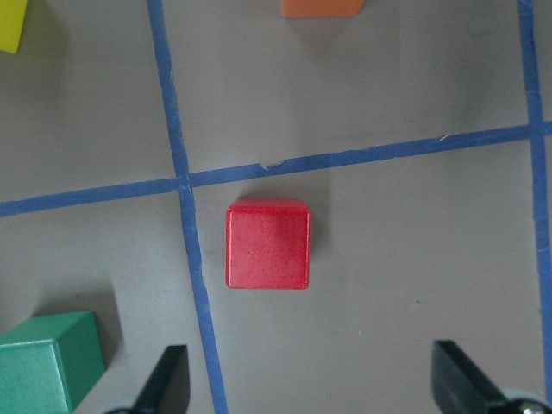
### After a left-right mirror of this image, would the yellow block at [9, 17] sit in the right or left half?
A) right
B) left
A

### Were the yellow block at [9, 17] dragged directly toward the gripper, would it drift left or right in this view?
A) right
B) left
A

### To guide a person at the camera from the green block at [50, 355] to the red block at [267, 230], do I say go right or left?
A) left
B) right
B

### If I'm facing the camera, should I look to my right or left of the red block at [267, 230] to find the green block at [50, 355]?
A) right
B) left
A

